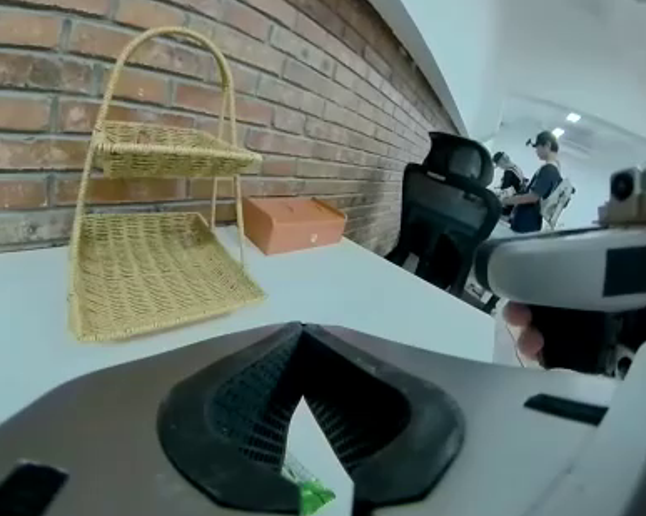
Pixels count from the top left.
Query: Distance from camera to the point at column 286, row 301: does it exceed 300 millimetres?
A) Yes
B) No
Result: A)
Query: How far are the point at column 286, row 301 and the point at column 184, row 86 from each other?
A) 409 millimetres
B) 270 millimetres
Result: A)
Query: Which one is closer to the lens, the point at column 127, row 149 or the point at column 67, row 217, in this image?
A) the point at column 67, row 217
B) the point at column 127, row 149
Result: B)
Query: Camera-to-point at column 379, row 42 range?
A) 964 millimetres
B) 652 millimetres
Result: B)
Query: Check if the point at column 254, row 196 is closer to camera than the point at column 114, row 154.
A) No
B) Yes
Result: A)
